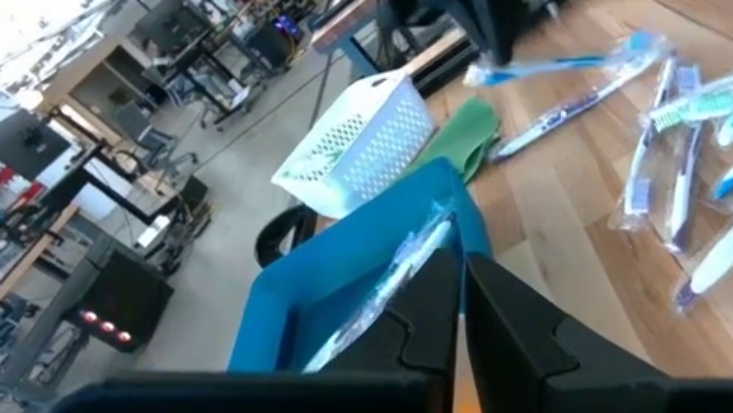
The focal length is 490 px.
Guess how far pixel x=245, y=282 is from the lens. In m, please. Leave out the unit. 3.18
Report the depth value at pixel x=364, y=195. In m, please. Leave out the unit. 0.58
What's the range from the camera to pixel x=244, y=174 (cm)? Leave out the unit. 480
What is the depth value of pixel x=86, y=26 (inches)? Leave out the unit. 205
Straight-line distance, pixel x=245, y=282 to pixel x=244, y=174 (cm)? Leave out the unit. 184
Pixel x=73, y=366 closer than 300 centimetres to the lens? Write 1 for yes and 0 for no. 0
